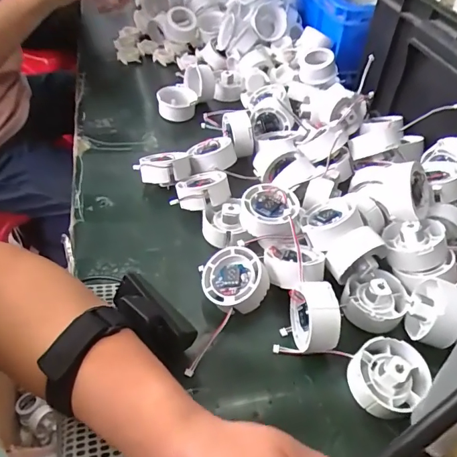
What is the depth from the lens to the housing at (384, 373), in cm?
32.0
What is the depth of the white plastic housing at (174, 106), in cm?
60.4
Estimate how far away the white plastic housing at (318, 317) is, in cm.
34.7
